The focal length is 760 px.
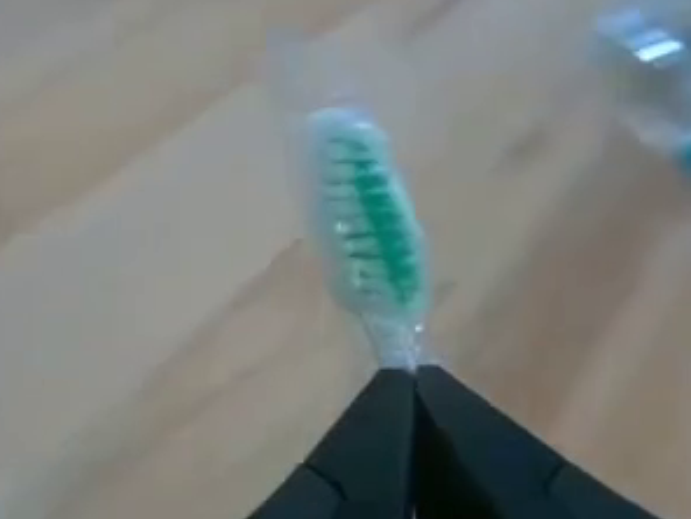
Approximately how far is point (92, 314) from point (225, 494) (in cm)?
5.0

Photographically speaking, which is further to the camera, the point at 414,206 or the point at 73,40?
the point at 414,206

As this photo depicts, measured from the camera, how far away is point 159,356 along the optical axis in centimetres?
17.1

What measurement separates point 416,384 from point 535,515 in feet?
0.116

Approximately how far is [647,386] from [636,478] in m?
0.031

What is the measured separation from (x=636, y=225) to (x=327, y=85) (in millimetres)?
117

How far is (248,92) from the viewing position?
22.0cm

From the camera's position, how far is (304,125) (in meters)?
0.222

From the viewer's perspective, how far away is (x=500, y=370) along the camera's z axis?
208mm

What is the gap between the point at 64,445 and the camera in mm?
154

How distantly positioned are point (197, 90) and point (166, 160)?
0.027m

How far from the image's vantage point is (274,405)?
0.177m

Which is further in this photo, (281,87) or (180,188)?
(281,87)

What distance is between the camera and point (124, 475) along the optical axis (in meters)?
0.156

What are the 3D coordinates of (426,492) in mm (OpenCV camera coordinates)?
(9, 27, 88)

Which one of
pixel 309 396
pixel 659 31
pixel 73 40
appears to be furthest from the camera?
pixel 659 31

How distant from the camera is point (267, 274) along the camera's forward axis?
0.193 metres

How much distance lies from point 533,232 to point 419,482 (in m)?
0.164

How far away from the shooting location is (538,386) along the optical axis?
211 millimetres

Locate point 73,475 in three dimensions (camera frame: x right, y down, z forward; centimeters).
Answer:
(-5.5, 4.4, 15.2)

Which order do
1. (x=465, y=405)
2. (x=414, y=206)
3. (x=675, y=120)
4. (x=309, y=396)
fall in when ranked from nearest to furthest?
1. (x=465, y=405)
2. (x=309, y=396)
3. (x=414, y=206)
4. (x=675, y=120)

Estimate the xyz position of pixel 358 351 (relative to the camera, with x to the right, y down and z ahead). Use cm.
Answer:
(0.3, 2.3, 19.3)

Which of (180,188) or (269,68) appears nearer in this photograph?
(180,188)
